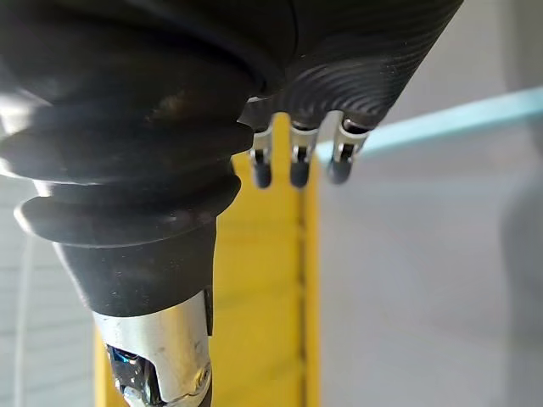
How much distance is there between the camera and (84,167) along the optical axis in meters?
0.047

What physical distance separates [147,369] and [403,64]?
111mm

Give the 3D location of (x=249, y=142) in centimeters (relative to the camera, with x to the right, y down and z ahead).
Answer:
(-0.5, -2.0, 7.0)

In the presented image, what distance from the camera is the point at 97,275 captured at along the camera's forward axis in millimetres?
64

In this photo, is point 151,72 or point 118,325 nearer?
point 151,72

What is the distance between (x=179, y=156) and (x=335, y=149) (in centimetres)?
11.9

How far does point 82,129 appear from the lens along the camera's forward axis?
0.045 meters

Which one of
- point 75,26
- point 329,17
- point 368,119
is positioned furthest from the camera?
point 368,119

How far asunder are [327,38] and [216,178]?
0.138ft

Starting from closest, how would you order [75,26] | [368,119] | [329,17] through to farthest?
[75,26] → [329,17] → [368,119]

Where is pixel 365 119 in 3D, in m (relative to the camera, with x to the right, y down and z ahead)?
(0.039, -0.038, 0.103)

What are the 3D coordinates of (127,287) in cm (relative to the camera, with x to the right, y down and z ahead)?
(-3.6, 1.9, 6.5)

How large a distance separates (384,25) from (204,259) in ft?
0.241

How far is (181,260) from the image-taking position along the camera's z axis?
6.8cm

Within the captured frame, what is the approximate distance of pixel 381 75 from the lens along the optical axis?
7.4 centimetres

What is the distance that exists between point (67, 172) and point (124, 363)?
0.182ft

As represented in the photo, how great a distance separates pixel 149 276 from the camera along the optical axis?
0.066 meters

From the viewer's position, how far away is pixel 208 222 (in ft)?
0.217

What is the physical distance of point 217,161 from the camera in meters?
0.063

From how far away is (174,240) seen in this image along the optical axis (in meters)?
0.064

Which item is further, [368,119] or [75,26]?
[368,119]

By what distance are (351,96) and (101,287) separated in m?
0.093

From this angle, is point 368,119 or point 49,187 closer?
point 49,187
